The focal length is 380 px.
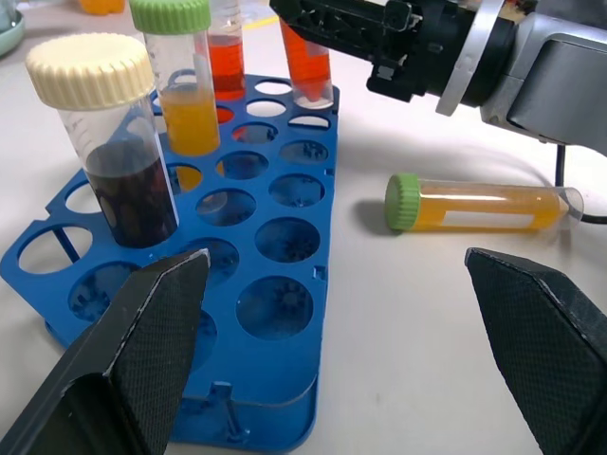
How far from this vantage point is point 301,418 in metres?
0.144

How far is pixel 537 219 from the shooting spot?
23.8 centimetres

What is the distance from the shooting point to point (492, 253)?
9.3cm

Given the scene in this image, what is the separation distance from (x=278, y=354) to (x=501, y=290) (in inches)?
2.94

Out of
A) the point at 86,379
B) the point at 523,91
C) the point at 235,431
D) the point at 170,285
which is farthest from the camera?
the point at 523,91

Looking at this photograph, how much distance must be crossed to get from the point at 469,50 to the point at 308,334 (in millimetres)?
165

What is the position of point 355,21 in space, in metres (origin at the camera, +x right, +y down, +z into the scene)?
(0.028, -0.114, 0.206)

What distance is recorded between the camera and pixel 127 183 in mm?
148

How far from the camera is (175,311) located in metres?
0.079

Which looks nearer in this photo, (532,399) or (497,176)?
(532,399)

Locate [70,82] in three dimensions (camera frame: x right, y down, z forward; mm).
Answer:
(-72, -45, 116)

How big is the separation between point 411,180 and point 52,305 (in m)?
0.193

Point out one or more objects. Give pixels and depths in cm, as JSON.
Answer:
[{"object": "blue rack", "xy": [285, 275], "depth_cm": 15.5}]

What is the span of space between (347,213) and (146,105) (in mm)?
143

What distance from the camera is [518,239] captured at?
0.236m

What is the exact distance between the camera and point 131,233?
0.160m

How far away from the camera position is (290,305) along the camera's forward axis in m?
0.163

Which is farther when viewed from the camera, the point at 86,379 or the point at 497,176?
the point at 497,176
